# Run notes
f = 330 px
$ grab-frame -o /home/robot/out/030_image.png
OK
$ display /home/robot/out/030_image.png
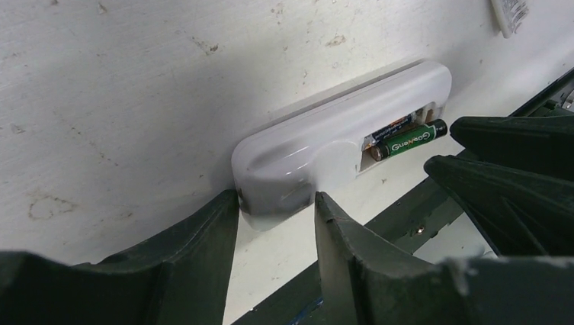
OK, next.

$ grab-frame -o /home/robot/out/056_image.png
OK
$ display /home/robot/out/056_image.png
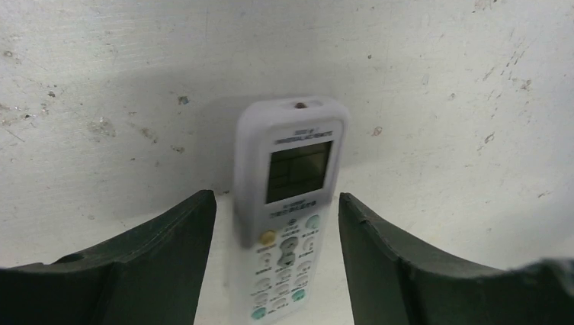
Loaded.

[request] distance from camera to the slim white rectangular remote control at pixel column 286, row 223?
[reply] Approximately 6.0 in.
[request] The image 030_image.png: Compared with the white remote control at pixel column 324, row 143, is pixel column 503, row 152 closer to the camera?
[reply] No.
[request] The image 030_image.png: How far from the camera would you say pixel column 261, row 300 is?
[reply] Approximately 8.7 in.
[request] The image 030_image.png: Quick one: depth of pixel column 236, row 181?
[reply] Approximately 5.5 in.
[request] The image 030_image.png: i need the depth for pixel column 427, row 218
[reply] Approximately 13.1 in.
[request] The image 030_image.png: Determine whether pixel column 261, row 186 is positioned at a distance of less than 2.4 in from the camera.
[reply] No.
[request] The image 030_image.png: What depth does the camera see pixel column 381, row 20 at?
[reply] Approximately 5.9 in.
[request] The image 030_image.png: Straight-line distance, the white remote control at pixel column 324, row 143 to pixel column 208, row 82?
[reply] Approximately 2.2 in.
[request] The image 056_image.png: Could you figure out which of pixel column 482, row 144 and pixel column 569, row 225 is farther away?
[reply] Pixel column 569, row 225.
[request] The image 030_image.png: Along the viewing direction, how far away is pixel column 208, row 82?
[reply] Approximately 4.5 in.
